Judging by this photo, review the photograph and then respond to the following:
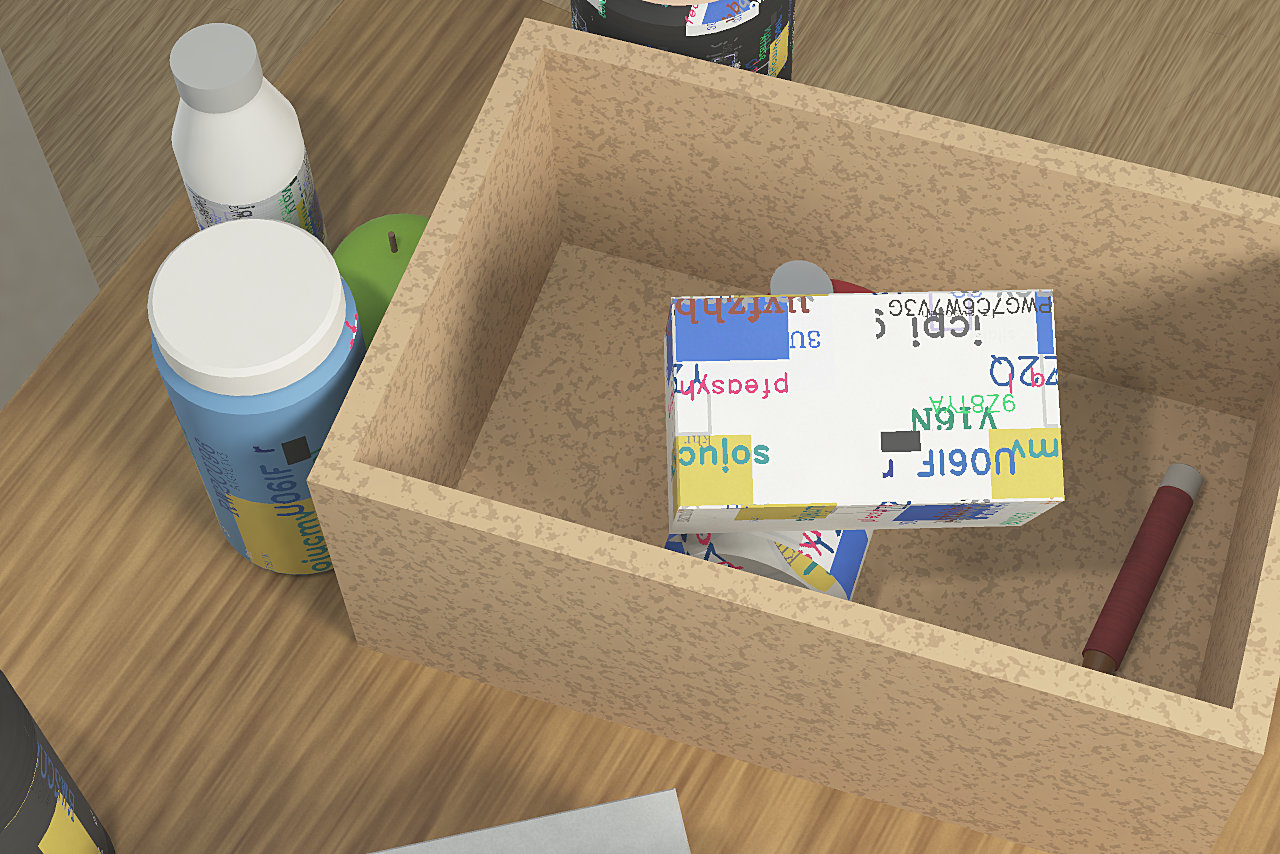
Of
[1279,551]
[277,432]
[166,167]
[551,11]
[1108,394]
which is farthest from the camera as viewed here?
[166,167]

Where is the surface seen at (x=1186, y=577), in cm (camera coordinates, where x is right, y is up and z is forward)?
(19.7, -5.4, 79.4)

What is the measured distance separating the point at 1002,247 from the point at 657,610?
0.203 metres

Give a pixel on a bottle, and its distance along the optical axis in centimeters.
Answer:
[238,135], 77.2 centimeters

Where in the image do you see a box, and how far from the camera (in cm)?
[861,411], 67.2 cm

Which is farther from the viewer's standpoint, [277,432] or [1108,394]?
[1108,394]

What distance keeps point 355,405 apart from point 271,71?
130.5cm

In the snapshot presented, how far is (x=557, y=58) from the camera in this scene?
781mm

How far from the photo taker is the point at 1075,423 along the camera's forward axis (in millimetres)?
829

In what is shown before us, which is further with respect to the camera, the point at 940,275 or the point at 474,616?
the point at 940,275

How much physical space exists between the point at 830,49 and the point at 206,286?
4.292ft

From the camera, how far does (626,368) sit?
0.847 m

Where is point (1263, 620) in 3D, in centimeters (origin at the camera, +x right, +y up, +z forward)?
(18.6, -5.8, 65.6)

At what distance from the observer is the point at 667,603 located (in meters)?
0.679

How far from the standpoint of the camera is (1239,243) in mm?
745

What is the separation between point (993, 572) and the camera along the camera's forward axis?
0.797 meters

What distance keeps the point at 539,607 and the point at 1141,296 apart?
0.248m

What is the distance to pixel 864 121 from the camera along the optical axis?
758 mm

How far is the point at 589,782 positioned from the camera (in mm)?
763
